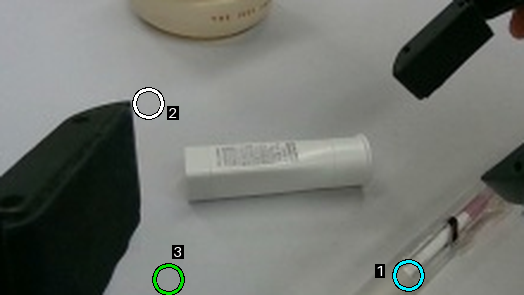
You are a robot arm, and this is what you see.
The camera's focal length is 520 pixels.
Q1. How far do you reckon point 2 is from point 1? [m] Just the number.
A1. 0.164

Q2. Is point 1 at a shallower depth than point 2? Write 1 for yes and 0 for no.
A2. 1

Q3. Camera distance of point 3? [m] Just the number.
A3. 0.221

